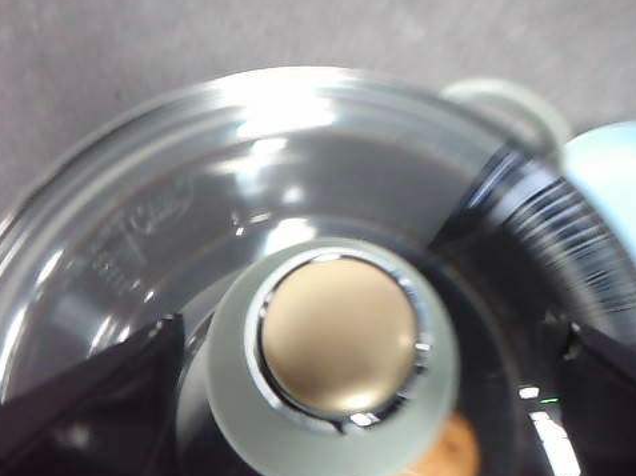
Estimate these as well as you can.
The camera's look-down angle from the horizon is 69 deg.
